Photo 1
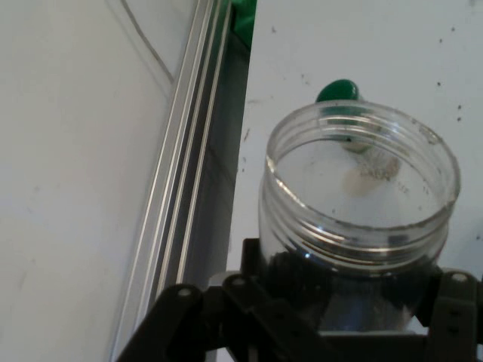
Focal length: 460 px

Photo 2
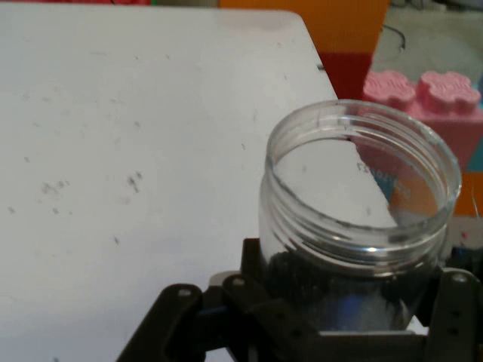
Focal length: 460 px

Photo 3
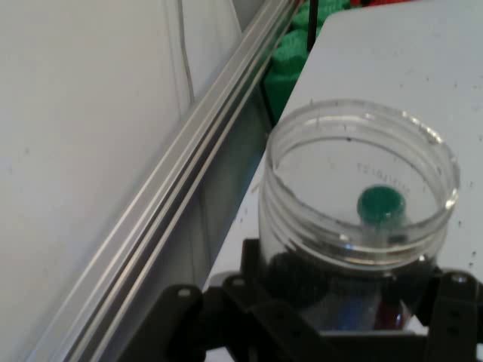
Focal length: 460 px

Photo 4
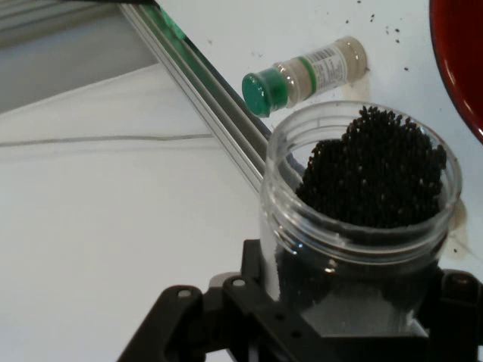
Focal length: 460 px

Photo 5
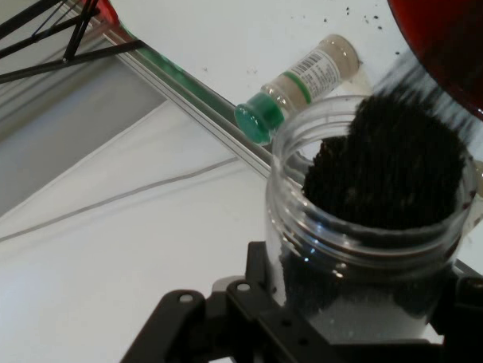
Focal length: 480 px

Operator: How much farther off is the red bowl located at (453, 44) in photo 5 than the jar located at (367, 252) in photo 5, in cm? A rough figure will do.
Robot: 10cm
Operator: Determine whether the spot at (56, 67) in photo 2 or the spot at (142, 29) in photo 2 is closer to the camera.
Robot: The spot at (56, 67) in photo 2
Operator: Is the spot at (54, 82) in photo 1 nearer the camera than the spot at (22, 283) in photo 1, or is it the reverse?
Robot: The spot at (22, 283) in photo 1
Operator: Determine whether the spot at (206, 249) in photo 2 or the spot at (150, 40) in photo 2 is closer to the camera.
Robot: The spot at (206, 249) in photo 2
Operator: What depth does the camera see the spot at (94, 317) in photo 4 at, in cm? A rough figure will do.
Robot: 67cm
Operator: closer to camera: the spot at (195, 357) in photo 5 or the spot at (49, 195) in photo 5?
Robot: The spot at (195, 357) in photo 5
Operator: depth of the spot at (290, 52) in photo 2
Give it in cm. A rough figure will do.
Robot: 65cm
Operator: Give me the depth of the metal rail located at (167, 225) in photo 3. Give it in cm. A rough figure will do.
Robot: 64cm
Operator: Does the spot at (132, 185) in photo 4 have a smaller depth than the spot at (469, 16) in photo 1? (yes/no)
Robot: No
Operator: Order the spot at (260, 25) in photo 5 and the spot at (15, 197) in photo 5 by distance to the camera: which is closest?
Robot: The spot at (260, 25) in photo 5
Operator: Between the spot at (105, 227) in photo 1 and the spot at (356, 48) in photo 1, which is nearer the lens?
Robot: The spot at (356, 48) in photo 1
